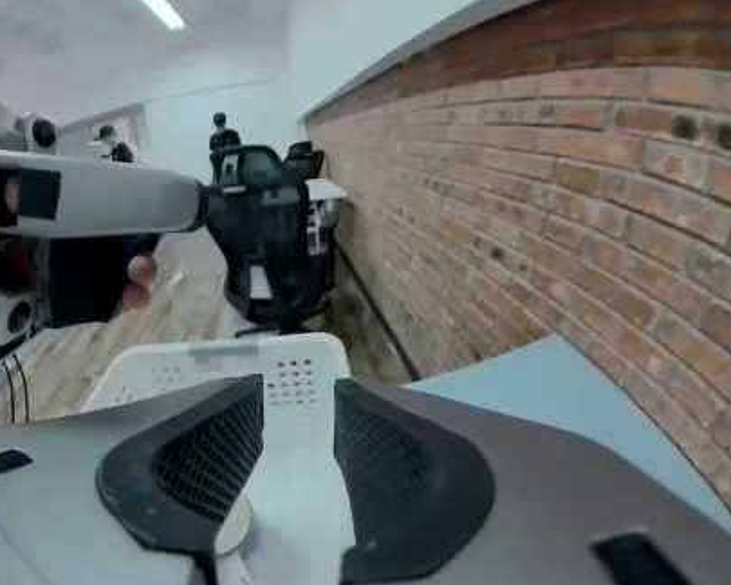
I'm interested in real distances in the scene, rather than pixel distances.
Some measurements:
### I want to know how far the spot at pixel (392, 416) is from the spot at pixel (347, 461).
In the real scene, the spot at pixel (392, 416) and the spot at pixel (347, 461) are separated by 1.5 in, point to point.

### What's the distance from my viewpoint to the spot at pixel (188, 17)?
Measured from the camera, the spot at pixel (188, 17) is 75.1 in away.

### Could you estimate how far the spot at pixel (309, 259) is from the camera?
The spot at pixel (309, 259) is at a depth of 46.4 in.

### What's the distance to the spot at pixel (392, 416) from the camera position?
Relative to the camera, the spot at pixel (392, 416) sits at a depth of 3.3 in.

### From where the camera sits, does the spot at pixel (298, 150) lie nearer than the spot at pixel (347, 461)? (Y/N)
N

